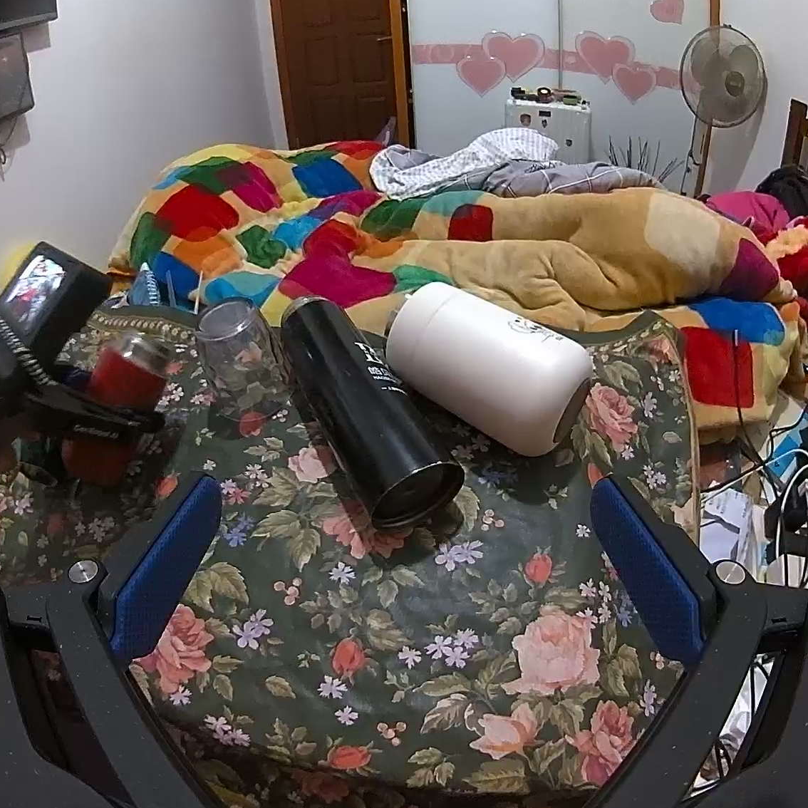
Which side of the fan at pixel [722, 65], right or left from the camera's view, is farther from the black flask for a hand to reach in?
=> right
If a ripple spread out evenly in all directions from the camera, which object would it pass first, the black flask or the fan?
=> the black flask
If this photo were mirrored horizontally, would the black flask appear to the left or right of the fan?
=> right
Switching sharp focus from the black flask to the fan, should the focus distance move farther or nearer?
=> farther
